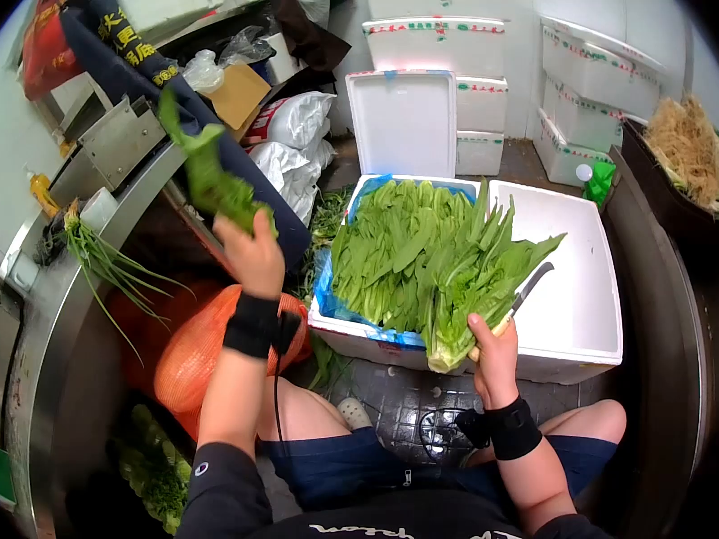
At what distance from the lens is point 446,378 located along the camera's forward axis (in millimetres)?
847

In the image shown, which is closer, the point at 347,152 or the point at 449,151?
the point at 449,151

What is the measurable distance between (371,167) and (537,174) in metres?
0.962

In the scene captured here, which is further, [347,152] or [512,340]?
[347,152]

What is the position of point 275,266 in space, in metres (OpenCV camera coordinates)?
(-0.106, -0.003, 0.339)

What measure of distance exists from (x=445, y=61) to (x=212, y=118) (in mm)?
891

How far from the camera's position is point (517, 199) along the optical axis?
856 millimetres

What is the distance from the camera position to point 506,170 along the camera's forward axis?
1.326m

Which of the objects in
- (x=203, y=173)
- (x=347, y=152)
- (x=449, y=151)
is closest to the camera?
(x=203, y=173)

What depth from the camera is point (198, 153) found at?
0.722 ft

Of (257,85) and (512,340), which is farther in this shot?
(257,85)

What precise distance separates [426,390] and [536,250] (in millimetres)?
600

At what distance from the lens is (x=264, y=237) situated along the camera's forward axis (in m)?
0.329

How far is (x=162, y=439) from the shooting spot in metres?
0.596

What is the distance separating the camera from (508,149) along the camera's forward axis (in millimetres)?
1439

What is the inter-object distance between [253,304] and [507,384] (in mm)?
357

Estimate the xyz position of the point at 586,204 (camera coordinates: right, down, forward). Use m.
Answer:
(0.823, -0.232, 0.729)

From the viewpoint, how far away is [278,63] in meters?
0.933

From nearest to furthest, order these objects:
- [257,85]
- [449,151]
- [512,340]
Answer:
[512,340]
[257,85]
[449,151]

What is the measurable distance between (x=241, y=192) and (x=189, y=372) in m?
0.446

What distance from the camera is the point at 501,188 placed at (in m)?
0.823

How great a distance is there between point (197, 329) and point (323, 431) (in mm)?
379

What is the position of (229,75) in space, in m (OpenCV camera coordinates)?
(-0.354, -0.542, 0.565)
